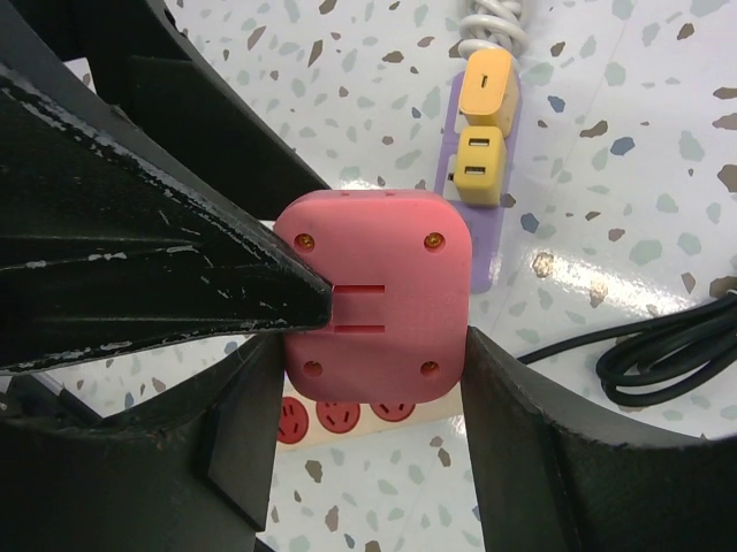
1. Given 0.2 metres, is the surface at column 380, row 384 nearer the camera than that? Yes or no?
yes
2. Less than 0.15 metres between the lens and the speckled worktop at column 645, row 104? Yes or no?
no
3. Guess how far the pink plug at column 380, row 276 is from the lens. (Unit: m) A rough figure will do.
0.13 metres
